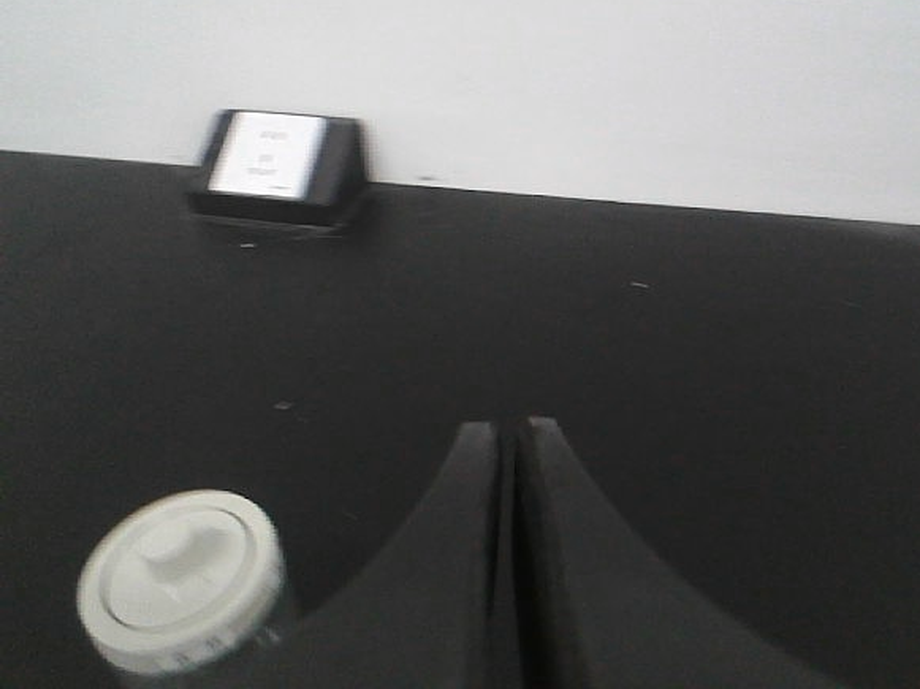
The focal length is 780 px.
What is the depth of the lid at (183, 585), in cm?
35.9
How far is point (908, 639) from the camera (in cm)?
38.9
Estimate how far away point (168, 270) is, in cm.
66.3
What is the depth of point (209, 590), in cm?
32.6
